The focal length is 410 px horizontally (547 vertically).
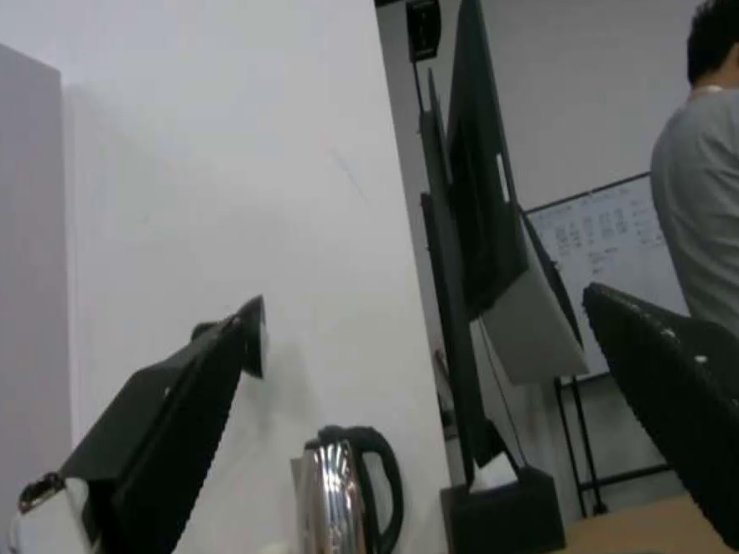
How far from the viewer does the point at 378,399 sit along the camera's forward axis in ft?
2.851

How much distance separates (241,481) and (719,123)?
139.6 centimetres

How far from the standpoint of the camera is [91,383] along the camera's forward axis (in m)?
0.914

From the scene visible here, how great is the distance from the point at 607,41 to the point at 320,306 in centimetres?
341.3

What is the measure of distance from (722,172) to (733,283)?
22.4cm

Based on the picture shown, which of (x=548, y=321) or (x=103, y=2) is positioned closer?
(x=103, y=2)

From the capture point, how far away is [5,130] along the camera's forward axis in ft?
2.893

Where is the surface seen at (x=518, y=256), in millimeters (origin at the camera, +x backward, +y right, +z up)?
(-813, 301, 31)

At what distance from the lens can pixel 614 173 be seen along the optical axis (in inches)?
120.50

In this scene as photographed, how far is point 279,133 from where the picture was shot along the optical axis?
0.971 meters

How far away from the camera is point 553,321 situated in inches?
69.29

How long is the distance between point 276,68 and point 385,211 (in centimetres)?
38.4

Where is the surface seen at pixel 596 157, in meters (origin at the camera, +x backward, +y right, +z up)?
(-3.104, 1.767, 0.699)

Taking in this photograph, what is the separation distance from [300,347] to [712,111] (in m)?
1.211

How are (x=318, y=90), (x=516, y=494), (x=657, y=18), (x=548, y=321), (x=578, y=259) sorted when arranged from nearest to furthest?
1. (x=516, y=494)
2. (x=318, y=90)
3. (x=548, y=321)
4. (x=578, y=259)
5. (x=657, y=18)

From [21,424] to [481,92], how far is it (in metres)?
1.066

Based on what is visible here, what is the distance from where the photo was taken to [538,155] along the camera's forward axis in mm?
3193

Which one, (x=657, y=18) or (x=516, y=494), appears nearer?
(x=516, y=494)

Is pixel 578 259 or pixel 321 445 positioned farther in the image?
pixel 578 259

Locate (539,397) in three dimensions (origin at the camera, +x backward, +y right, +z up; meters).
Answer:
(-2.978, 1.261, -0.671)

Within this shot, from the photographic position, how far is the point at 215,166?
97.7 centimetres

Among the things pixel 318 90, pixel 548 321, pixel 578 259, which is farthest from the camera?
pixel 578 259

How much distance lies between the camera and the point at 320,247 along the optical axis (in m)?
0.923
